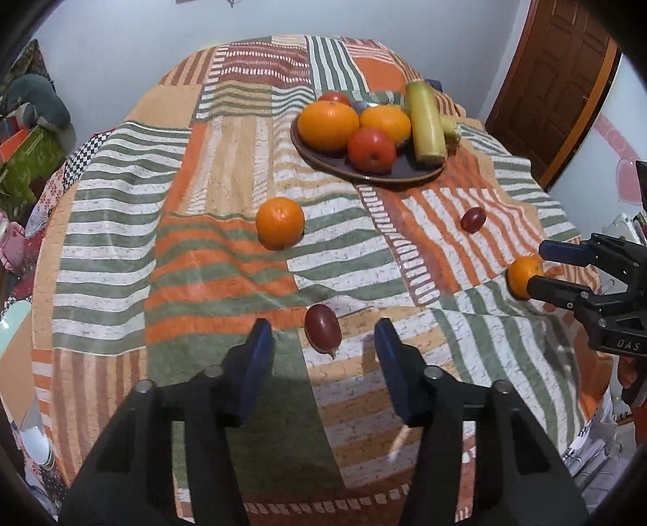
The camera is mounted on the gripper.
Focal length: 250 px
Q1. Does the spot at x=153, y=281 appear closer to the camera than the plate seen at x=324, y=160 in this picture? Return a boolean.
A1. True

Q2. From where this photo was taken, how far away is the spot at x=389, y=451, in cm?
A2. 9.6 centimetres

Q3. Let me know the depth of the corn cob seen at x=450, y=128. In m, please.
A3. 0.242 metres

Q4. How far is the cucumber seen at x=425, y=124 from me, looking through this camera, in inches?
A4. 9.0 inches

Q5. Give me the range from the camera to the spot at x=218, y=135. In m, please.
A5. 0.271 metres

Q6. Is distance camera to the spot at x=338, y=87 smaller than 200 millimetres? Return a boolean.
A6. False

